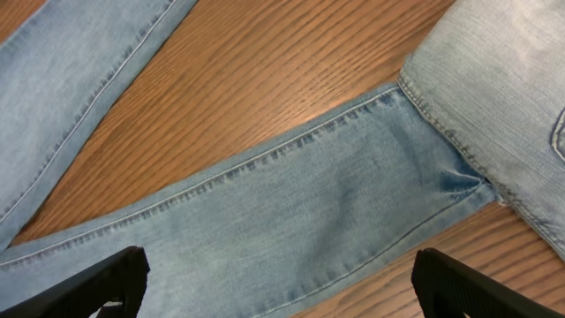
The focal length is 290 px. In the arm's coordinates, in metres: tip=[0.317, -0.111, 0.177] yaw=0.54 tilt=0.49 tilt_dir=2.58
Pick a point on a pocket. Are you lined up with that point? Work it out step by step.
Pocket: at (558, 138)
Spot straight below the gripper: (326, 195)
Offset right in the picture ≈ 0.166 m
Offset up in the picture ≈ 0.052 m
Picture right, in the arm's axes = (cos(yaw), sin(yaw)) = (cos(0.54), sin(0.54)) = (0.858, 0.514)
Picture up, in the arm's axes = (-sin(yaw), cos(yaw)) = (-0.514, 0.858)
Move = offset right × picture right + offset up × picture up = 0.166 × (0.858, 0.514) + 0.052 × (-0.514, 0.858) = (0.116, 0.130) m
Goal = tip + move = (0.317, -0.111) + (0.116, 0.130) = (0.433, 0.019) m
Distance to move = √(0.116² + 0.130²) = 0.174 m
Lined up (within 0.02 m)? 0.174 ≥ 0.02, so no
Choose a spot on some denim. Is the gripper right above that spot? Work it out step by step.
Denim: at (481, 80)
Spot straight below the gripper: (326, 195)
Offset right in the picture ≈ 0.119 m
Offset up in the picture ≈ 0.095 m
Picture right, in the arm's axes = (cos(yaw), sin(yaw)) = (cos(0.54), sin(0.54)) = (0.858, 0.514)
Picture up, in the arm's axes = (-sin(yaw), cos(yaw)) = (-0.514, 0.858)
Move = offset right × picture right + offset up × picture up = 0.119 × (0.858, 0.514) + 0.095 × (-0.514, 0.858) = (0.053, 0.143) m
Goal = tip + move = (0.317, -0.111) + (0.053, 0.143) = (0.370, 0.032) m
Distance to move = √(0.053² + 0.143²) = 0.153 m
Lined up (within 0.02 m)? 0.153 ≥ 0.02, so no
